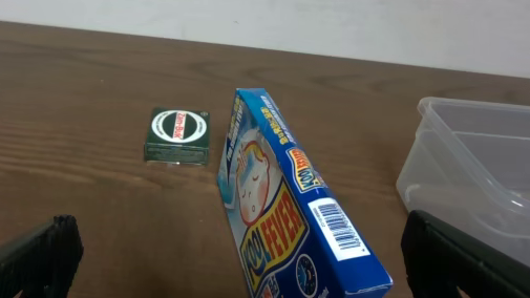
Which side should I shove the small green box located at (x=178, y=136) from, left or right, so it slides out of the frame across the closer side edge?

right

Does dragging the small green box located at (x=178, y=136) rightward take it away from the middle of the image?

no

